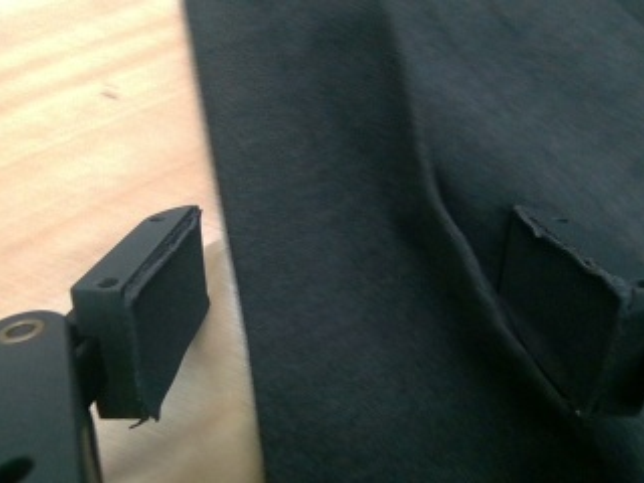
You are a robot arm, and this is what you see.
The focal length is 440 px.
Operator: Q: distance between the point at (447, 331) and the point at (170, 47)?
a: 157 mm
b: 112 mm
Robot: b
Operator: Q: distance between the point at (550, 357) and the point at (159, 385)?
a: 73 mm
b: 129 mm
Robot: a
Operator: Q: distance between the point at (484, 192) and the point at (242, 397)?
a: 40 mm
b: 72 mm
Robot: b
